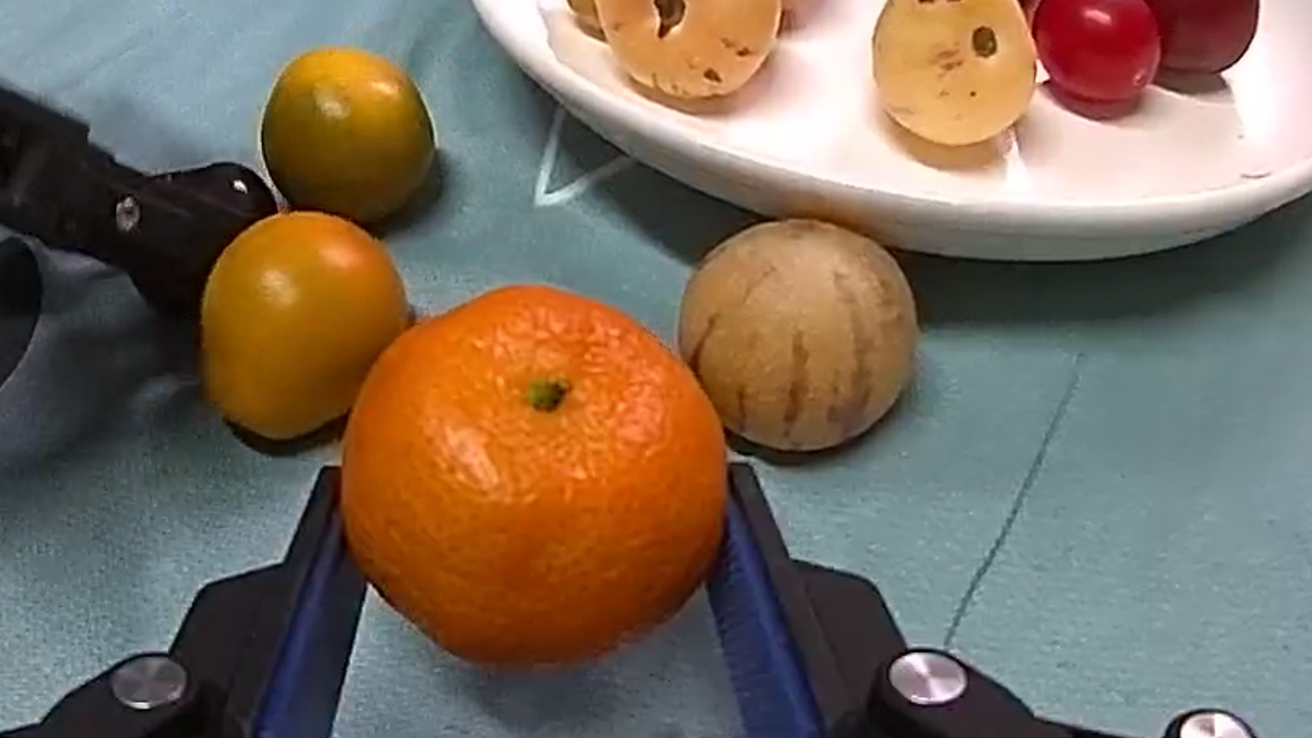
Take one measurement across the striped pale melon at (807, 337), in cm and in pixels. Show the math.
Physical span ≈ 4.0 cm
Opposite edges: (742, 231), (865, 432)
Span in pixels = √((865 − 742)² + (432 − 231)²) = 236 px
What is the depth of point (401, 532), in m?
0.10
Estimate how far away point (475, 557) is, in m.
0.10
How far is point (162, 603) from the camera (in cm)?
15.4
